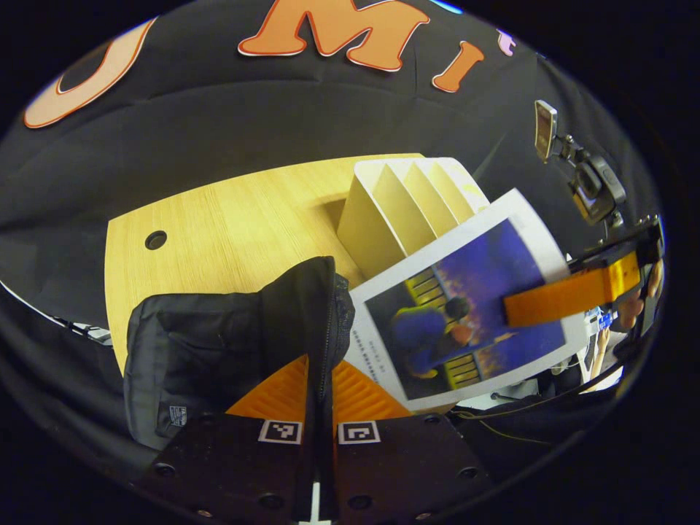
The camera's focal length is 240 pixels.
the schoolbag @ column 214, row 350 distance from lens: 283 millimeters.
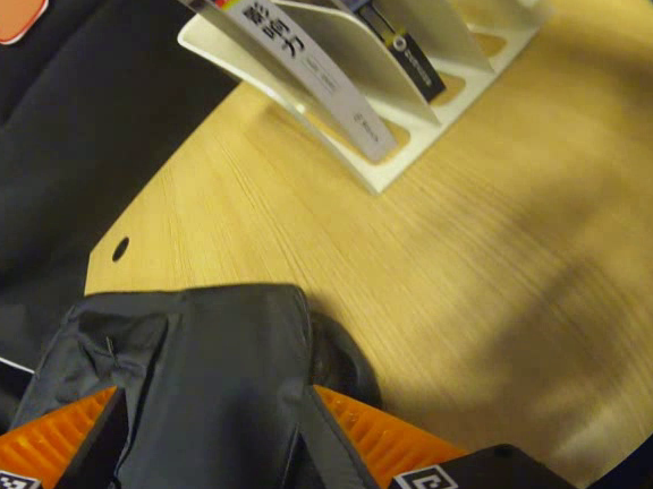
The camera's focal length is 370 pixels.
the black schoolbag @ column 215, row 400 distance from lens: 249 millimeters.
